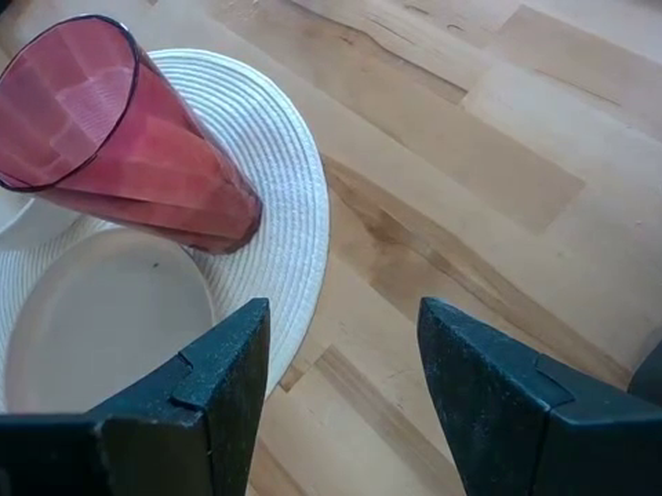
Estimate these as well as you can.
<question>How far should I advance the hand so its fingertips are level with the pink tumbler at column 71, row 137 in m? No need to be exact.</question>
<answer>0.16</answer>
<question>Would the gripper have to move left or right to meet the pink tumbler at column 71, row 137?</question>
<answer>left</answer>
<question>Identify whether the end effector should move up or down in the wrist image to point at the pink tumbler at column 71, row 137.</question>
<answer>up</answer>
